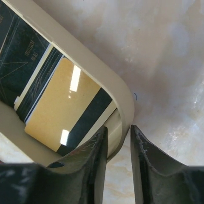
Which way is the gold-tan card at [58, 102] from the gripper, left or right?
=> I'm going with left.
How far does the gold-tan card at [58, 102] lie from the point of view of this shot, in m?
=> Close to 0.171m.
